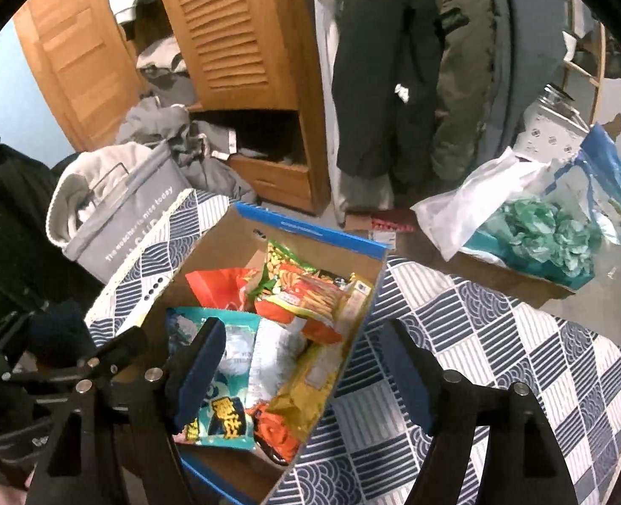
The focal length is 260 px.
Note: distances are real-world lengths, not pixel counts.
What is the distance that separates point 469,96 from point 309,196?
24.09 inches

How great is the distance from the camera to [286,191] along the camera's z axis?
893 millimetres

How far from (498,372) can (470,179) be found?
323 mm

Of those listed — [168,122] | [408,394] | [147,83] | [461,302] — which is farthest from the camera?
[147,83]

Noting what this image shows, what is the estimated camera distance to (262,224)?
36.5 cm

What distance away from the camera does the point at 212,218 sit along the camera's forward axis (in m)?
0.505

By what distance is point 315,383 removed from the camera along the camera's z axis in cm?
19.5

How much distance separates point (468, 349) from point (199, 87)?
956mm

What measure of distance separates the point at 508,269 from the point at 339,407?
15.85 inches

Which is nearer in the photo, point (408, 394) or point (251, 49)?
point (408, 394)

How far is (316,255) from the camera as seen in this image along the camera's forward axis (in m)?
0.358

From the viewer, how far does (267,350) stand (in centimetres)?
23.5

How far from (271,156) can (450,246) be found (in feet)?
2.452

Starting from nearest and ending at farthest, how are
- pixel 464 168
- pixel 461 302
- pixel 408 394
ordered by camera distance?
1. pixel 408 394
2. pixel 461 302
3. pixel 464 168

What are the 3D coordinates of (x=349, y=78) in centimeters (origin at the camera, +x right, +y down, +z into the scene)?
(7.7, -33.4, 41.9)

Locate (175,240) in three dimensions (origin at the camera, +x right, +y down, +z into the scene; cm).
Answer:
(-27.6, -2.6, 48.4)

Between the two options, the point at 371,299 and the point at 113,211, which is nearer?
the point at 371,299

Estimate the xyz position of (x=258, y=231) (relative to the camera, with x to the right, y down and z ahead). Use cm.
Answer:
(-7.9, -3.2, 39.1)

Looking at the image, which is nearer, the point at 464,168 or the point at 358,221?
the point at 464,168

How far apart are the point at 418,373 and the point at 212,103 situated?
896 mm

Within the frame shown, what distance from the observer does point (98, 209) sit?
0.402 metres

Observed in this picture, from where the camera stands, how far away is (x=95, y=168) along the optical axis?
42.1cm

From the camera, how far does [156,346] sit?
28.1cm
